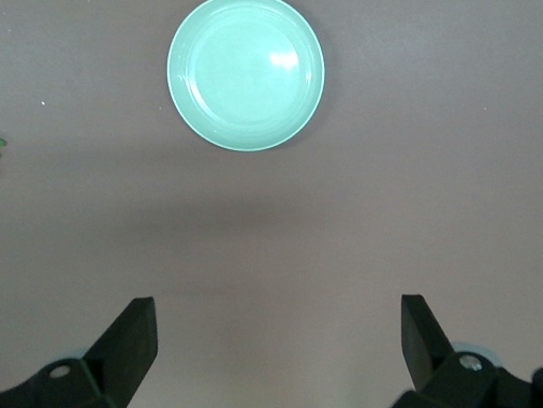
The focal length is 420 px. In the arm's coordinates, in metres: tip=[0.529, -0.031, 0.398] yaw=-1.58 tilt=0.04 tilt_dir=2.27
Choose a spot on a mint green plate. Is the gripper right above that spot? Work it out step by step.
Mint green plate: pixel (246, 71)
Where the gripper would land: (304, 153)
Gap right in the picture ≈ -0.075 m
Gap up in the picture ≈ 0.110 m
Picture right, in the arm's axes = (cos(yaw), sin(yaw)) = (cos(-1.58), sin(-1.58)) = (-0.009, -1.000)
Picture up, in the arm's axes = (-sin(yaw), cos(yaw)) = (1.000, -0.009)
Move = gap right · picture right + gap up · picture up = -0.075 · (-0.009, -1.000) + 0.110 · (1.000, -0.009) = (0.111, 0.074) m
Goal = tip + move = (0.529, -0.031) + (0.111, 0.074) = (0.640, 0.043) m
Length of the move = √(0.111² + 0.074²) = 0.133 m
Lined up (within 0.02 m)? 0.133 ≥ 0.02, so no
